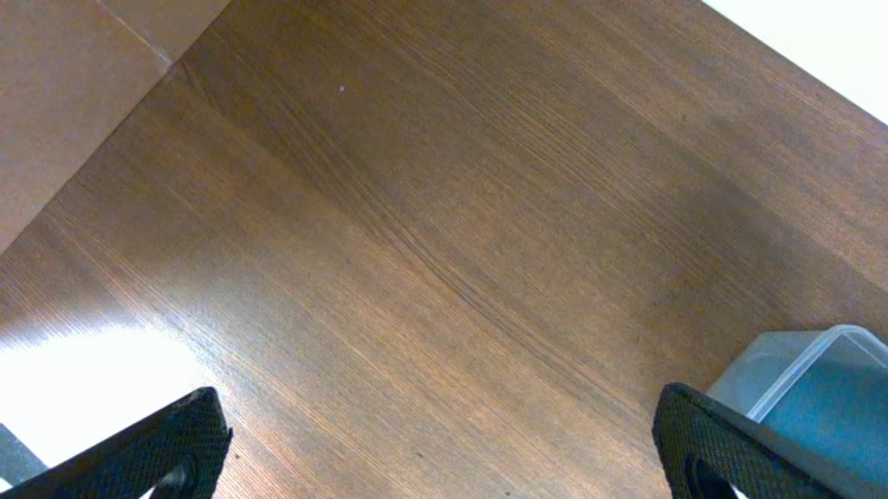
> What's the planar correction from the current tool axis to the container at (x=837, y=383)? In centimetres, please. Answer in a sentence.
To line the gripper up with the container at (x=837, y=383) in its own frame, it should move 32.9 cm right and 19.3 cm down.
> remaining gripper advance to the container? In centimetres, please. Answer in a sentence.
The approach-axis offset between the TCP and the container is 21.8 cm.
